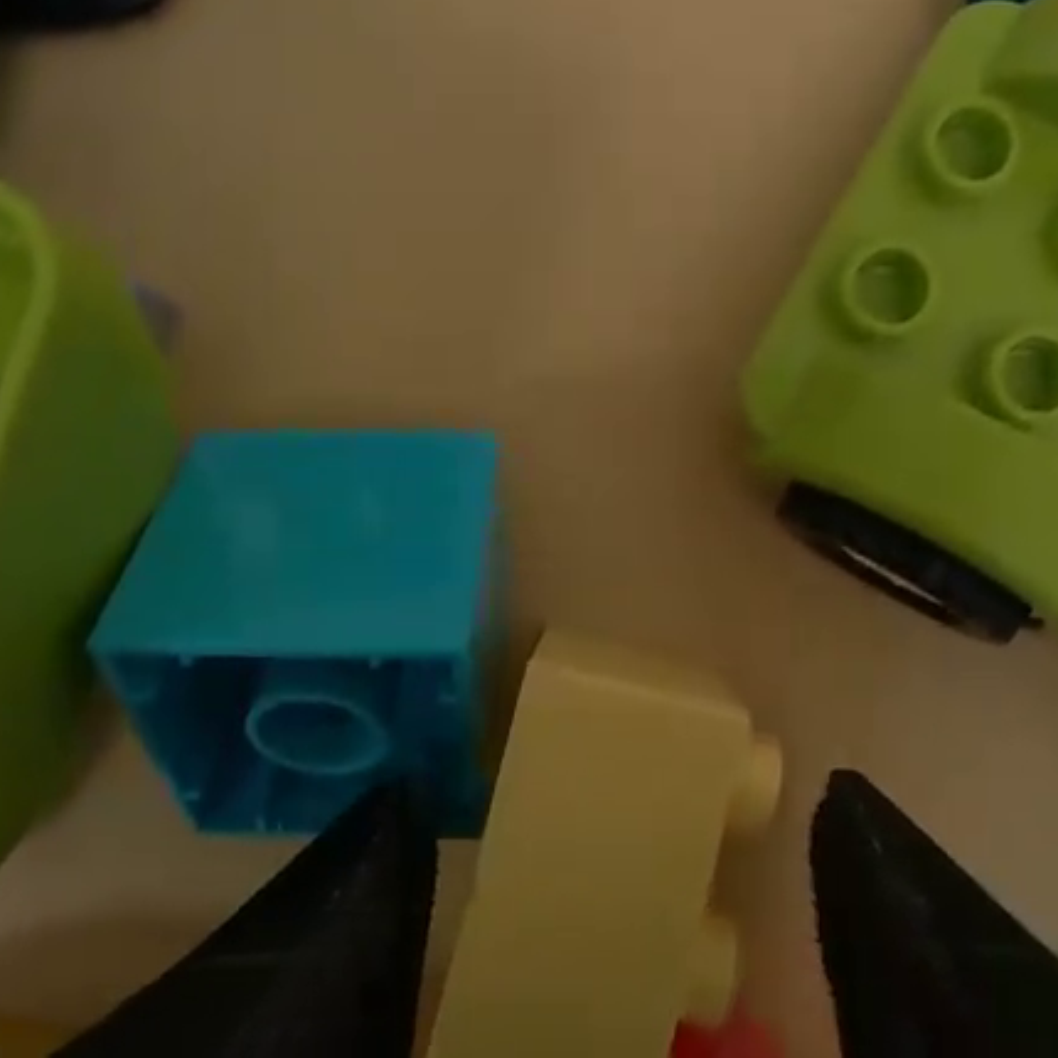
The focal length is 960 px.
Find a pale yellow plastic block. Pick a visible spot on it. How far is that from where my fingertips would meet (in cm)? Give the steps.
Where the fingertips would meet: pixel (619, 825), depth ≈ 9.5 cm
Pale yellow plastic block: pixel (596, 852), depth ≈ 8.1 cm
Forward = object depth - fingertip depth = 8.1 - 9.5 = -1.4 cm
Right of the fingertips ≈ -0.2 cm
Down from the fingertips ≈ -0.3 cm
Total distance = √(forward² + right² + down²) = √((-1.4)² + (-0.2)² + (-0.3)²) = 1.4 cm
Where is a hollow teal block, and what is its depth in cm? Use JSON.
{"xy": [318, 530], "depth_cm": 9.1}
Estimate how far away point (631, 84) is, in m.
0.117
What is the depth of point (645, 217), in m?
0.116
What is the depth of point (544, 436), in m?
0.115
